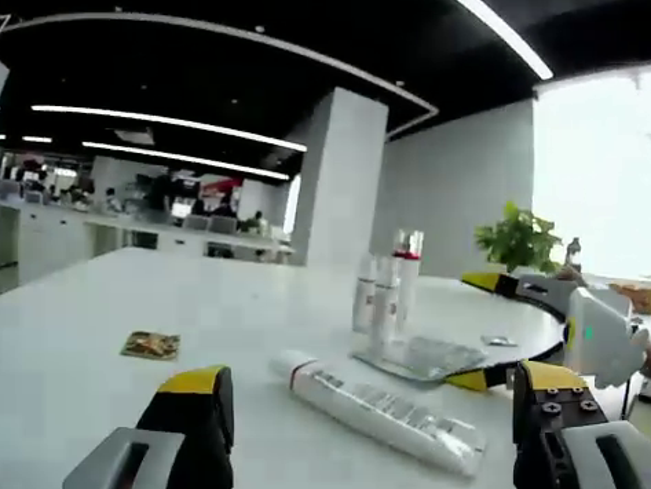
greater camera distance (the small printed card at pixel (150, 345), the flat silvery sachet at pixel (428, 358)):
flat silvery sachet
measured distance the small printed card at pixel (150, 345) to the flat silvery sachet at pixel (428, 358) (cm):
33
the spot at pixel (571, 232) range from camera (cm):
169
